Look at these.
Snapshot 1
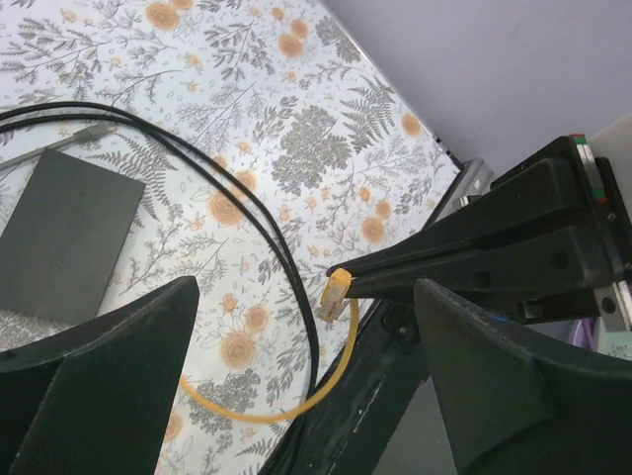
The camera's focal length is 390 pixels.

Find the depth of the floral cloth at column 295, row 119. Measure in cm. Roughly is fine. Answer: 56 cm
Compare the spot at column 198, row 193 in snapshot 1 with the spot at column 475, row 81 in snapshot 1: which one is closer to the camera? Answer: the spot at column 198, row 193 in snapshot 1
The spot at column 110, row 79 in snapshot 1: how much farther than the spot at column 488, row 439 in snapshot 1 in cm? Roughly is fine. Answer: 36 cm
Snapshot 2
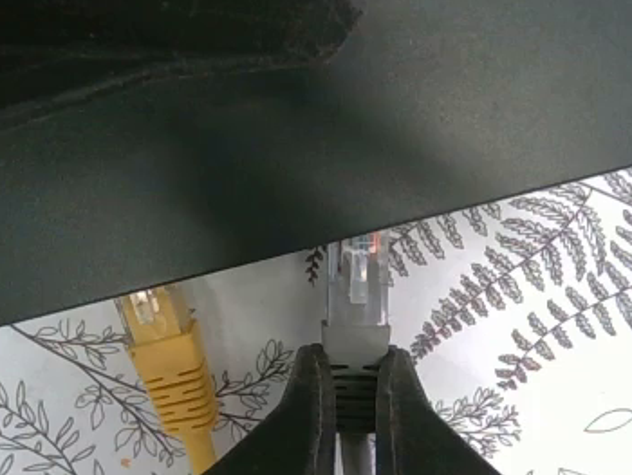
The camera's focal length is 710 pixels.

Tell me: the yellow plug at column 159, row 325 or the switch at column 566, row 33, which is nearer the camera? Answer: the switch
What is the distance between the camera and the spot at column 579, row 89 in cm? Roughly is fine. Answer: 12 cm
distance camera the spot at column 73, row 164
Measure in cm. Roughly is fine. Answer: 12 cm
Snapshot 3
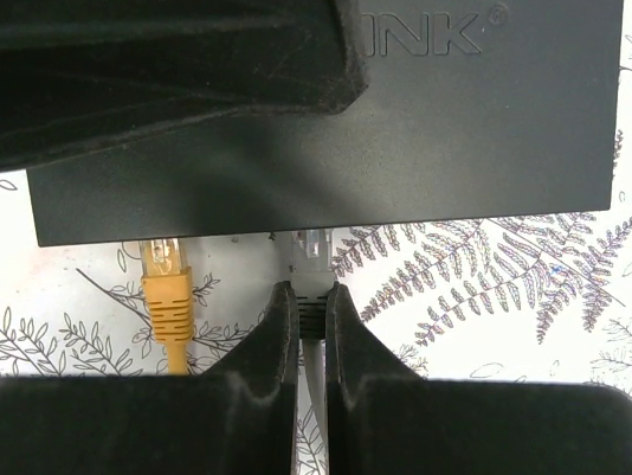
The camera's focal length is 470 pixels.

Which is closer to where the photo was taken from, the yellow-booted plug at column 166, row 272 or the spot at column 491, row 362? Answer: the yellow-booted plug at column 166, row 272
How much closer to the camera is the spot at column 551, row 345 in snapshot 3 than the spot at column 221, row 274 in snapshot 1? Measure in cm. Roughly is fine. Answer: 29 cm
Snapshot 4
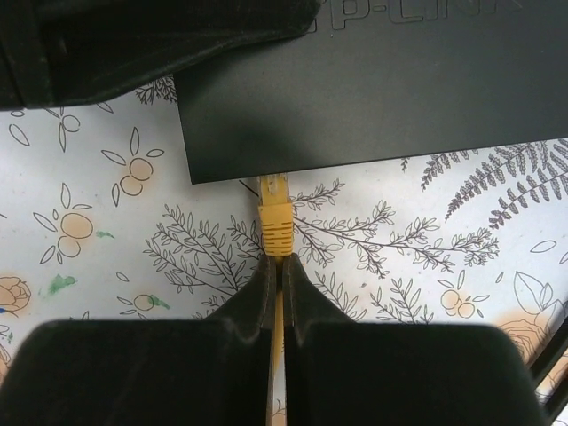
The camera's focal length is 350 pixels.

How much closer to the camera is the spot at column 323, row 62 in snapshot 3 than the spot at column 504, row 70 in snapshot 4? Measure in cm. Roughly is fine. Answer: 4 cm
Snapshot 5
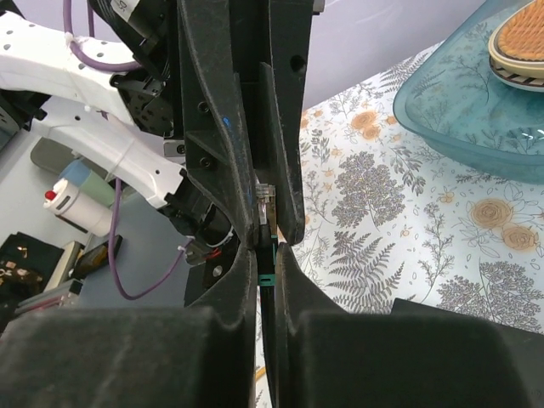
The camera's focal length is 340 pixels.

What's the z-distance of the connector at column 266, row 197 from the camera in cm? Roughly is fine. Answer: 14 cm
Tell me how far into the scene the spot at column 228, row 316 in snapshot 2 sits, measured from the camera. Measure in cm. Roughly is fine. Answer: 16 cm
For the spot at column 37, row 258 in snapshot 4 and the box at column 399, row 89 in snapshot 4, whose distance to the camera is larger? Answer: the spot at column 37, row 258 in snapshot 4
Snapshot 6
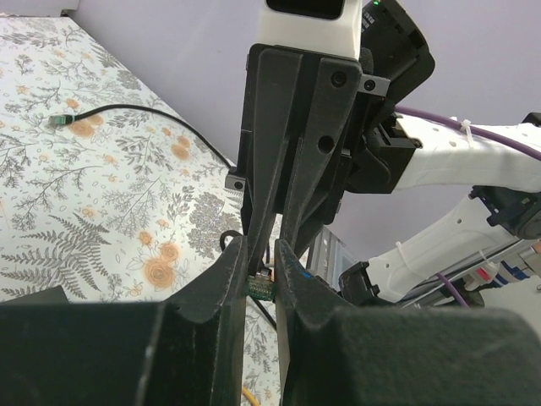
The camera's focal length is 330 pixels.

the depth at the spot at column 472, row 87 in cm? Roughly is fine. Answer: 61 cm
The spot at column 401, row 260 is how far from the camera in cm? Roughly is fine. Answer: 49 cm
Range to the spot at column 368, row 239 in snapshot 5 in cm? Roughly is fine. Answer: 44 cm
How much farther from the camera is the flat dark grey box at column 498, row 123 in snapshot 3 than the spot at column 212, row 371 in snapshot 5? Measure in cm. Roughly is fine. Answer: 8 cm
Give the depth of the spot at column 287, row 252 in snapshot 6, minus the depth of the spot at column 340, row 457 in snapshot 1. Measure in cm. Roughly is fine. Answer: -36 cm
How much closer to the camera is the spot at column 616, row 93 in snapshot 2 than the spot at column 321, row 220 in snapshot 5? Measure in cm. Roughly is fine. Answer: 38 cm
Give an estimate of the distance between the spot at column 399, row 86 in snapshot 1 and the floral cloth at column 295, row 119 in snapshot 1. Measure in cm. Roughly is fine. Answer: 25 cm
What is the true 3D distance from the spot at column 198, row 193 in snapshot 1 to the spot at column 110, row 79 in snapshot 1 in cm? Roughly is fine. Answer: 17 cm
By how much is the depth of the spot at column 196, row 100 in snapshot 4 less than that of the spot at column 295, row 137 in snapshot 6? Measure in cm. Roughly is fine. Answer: 6 cm
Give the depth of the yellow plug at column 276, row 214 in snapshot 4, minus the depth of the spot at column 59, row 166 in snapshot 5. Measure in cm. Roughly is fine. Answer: -169 cm
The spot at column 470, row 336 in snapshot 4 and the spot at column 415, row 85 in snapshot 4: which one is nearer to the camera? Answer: the spot at column 470, row 336 in snapshot 4
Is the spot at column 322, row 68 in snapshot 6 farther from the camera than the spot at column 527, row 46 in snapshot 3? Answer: yes
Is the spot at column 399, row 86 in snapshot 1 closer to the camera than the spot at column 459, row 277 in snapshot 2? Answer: no
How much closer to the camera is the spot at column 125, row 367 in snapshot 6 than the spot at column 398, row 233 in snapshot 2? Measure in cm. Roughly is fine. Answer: 12 cm
